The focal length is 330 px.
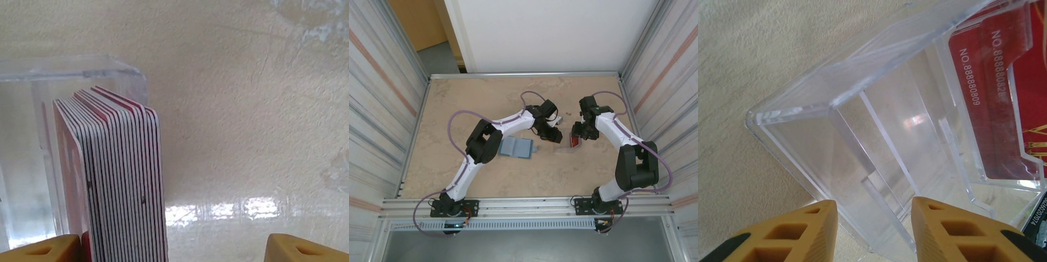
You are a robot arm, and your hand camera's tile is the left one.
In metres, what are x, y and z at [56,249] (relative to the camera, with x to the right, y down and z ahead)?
(-0.029, 0.029, 0.081)

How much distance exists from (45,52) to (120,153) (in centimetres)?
10.0

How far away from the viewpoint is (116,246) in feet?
0.257

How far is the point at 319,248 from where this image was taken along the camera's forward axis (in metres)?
0.081

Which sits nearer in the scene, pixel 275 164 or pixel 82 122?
pixel 82 122

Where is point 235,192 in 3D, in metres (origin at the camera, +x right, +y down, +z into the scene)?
(0.030, 0.031, 0.166)

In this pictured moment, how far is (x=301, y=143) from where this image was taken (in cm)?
15.8

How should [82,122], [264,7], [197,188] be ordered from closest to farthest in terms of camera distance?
1. [82,122]
2. [264,7]
3. [197,188]

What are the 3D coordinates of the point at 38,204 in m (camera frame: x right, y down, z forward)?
(-0.071, 0.039, 0.172)

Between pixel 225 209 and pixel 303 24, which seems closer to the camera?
pixel 303 24

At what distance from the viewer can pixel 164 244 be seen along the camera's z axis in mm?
83

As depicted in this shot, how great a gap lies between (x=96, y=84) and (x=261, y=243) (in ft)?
0.380

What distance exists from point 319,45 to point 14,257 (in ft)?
0.459

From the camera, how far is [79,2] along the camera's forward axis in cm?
14.6

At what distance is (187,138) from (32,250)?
93mm

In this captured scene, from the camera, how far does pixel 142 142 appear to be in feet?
0.247

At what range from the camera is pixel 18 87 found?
156mm

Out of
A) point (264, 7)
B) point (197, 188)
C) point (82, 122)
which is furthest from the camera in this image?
point (197, 188)

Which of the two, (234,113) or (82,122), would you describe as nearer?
(82,122)

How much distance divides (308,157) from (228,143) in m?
0.039

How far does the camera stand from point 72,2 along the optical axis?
0.478ft

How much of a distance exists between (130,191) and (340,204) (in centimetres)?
13.1

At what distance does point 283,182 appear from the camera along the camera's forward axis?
0.538 ft
